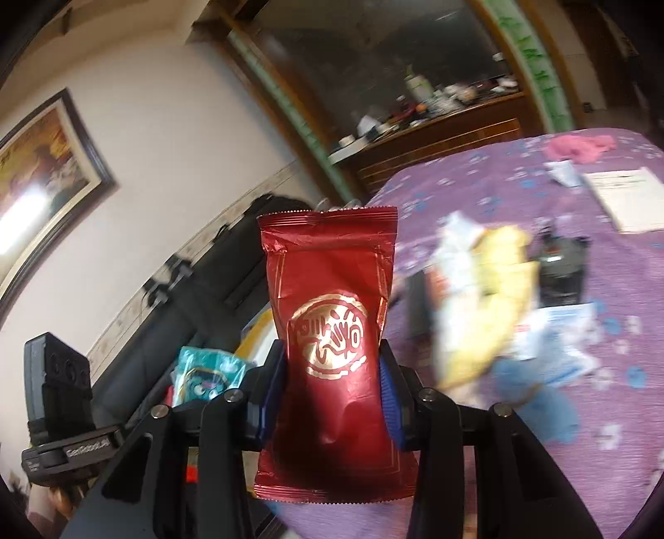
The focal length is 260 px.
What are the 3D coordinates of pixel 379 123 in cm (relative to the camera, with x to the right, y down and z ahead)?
(27.2, -88.2, 123.5)

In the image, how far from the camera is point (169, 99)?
1.162 meters

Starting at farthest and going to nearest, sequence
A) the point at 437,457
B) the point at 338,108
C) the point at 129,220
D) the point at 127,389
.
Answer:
the point at 338,108 → the point at 129,220 → the point at 127,389 → the point at 437,457

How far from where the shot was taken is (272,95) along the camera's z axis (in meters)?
1.469

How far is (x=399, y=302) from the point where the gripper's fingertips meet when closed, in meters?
0.227

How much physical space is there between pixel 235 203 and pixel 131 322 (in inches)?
39.31

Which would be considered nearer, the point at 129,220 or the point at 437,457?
the point at 437,457

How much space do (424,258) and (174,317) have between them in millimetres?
1135

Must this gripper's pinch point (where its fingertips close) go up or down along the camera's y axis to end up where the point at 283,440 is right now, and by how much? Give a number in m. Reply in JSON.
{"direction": "down", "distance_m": 0.036}

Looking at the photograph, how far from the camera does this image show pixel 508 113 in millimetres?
772

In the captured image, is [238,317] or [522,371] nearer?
[522,371]

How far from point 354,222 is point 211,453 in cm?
12.7

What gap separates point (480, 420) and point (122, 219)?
1610mm

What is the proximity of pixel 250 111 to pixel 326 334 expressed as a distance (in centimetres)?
211.9

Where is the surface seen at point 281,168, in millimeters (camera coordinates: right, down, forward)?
(-385, -861, 1827)

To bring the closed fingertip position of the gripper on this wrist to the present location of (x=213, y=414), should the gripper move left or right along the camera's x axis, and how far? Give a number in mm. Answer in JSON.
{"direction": "left", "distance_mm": 38}

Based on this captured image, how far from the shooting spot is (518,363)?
0.560 ft

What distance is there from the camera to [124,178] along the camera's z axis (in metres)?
1.039

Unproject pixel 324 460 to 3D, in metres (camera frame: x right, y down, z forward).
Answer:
(-0.003, 0.080, 0.092)

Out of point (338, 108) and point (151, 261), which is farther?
point (338, 108)

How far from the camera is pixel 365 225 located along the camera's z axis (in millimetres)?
139

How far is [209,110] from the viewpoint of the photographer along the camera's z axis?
4.545 ft

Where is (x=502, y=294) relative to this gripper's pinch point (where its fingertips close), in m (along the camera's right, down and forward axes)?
(0.139, -0.024, 0.044)

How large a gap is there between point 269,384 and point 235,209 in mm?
1670

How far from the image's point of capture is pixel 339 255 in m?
0.136

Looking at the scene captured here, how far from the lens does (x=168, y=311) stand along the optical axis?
1045mm

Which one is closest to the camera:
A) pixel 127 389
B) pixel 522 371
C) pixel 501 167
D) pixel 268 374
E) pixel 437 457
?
pixel 437 457
